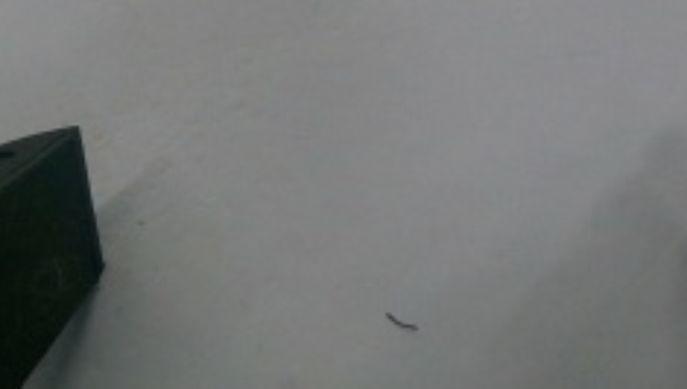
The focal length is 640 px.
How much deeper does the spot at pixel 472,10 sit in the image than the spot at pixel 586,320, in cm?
2.1 centimetres
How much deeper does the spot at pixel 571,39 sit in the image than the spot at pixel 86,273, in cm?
2.0 centimetres
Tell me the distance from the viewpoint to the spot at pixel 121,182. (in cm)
10.2 centimetres
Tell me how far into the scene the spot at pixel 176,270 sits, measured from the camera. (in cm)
9.7 centimetres
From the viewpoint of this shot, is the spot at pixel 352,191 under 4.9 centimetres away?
no
